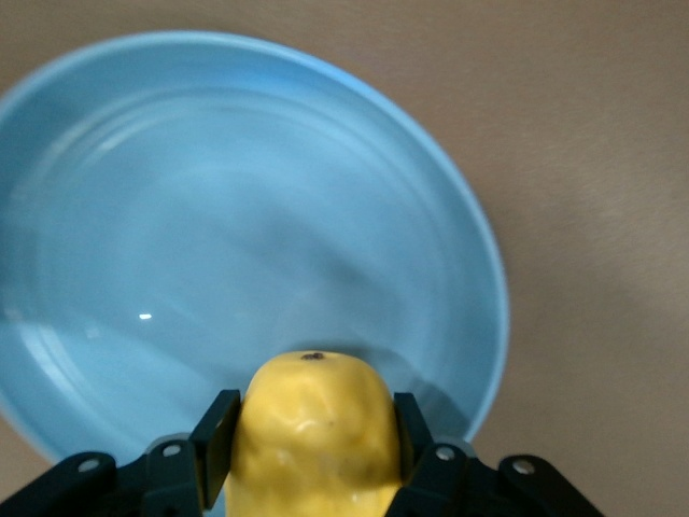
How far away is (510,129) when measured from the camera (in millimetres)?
141

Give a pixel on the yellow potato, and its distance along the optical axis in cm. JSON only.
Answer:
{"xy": [311, 431], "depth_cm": 12.0}

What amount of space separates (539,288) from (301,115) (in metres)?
0.109

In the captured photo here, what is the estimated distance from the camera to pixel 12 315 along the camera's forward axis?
16.0 centimetres

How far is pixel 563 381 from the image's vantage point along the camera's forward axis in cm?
17.4

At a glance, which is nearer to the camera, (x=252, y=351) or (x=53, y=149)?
(x=53, y=149)

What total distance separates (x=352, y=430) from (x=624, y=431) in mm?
137

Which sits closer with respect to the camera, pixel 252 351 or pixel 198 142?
pixel 198 142

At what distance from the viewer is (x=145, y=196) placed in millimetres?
149

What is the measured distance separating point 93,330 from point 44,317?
0.018 metres

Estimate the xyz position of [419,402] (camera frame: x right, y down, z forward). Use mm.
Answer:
(29, 57, 167)

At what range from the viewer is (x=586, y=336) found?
0.545 feet

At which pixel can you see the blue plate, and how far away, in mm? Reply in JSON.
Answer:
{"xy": [216, 214], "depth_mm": 151}

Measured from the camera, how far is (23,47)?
141 mm

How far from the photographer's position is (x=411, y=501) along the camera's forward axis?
0.088 metres

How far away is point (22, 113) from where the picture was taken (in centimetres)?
12.7

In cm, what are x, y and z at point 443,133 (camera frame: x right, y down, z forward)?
(3.3, -4.4, 14.3)

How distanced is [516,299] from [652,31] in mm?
97

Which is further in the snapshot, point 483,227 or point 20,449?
point 20,449
